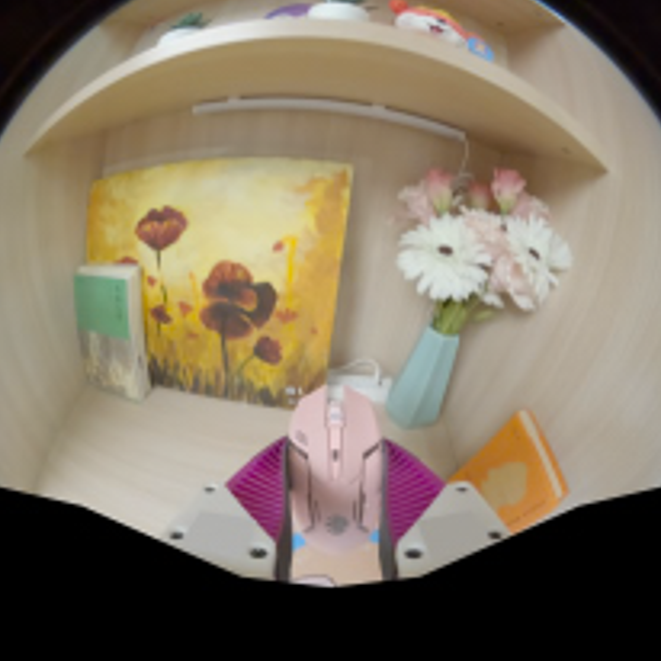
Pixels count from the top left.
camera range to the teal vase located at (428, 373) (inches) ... 15.4
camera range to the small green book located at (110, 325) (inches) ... 14.6
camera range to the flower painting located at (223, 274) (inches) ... 15.2
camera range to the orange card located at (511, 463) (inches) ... 9.7
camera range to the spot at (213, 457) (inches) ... 14.7
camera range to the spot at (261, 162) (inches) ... 12.9
